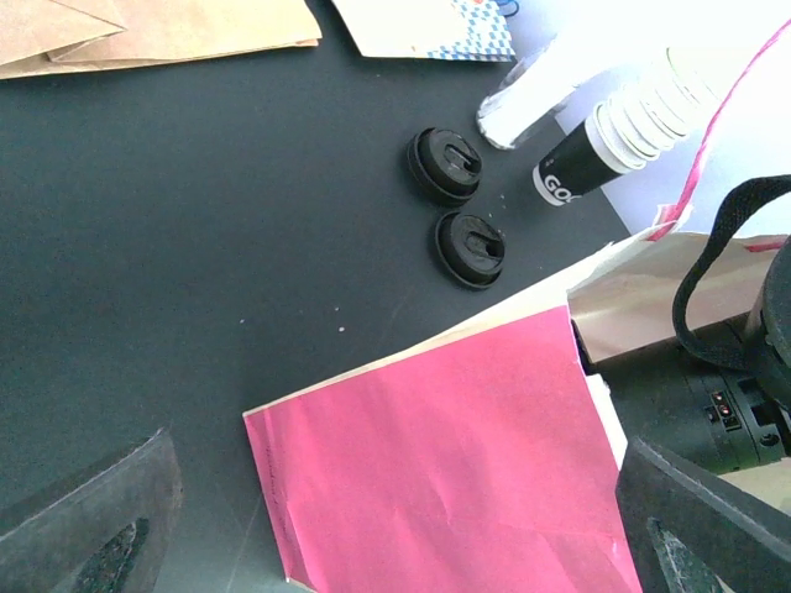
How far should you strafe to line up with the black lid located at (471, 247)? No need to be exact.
Right 7 cm

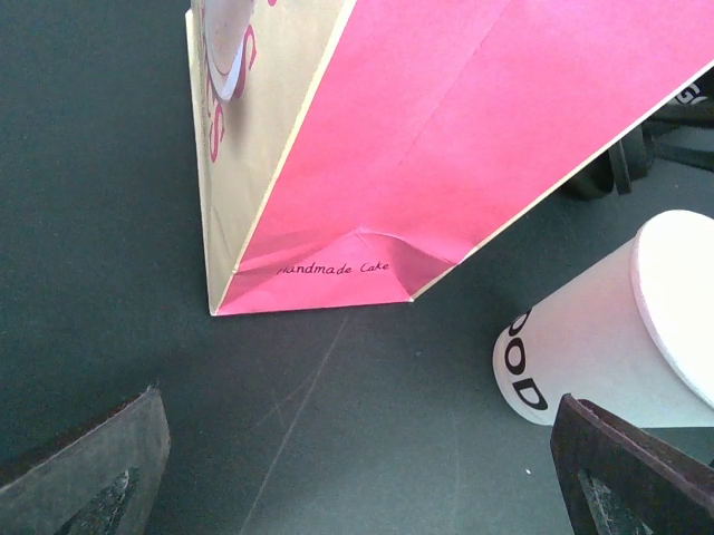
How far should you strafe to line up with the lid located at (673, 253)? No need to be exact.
Right 12 cm

